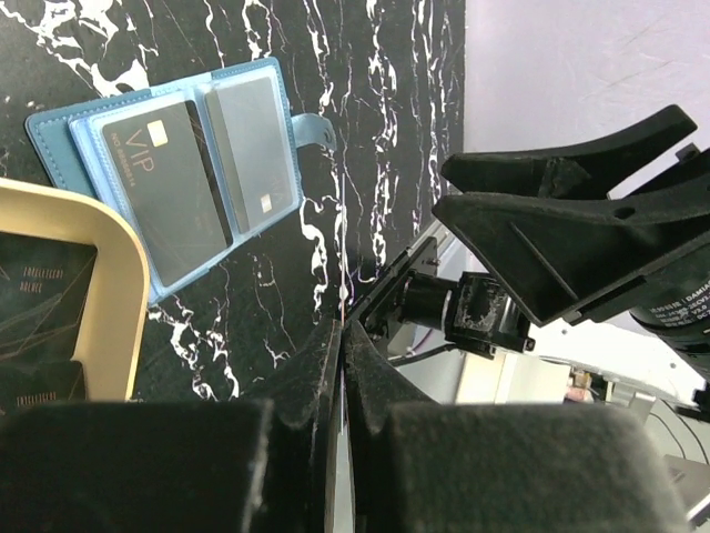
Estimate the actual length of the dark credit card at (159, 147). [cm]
Roughly 8.5 cm at its longest.
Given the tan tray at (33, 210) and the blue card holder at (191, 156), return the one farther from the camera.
I think the blue card holder.
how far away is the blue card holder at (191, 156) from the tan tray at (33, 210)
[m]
Around 0.088 m, point to point.
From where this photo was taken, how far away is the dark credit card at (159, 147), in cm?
The camera is 21.2 cm from the dark credit card at (159, 147).
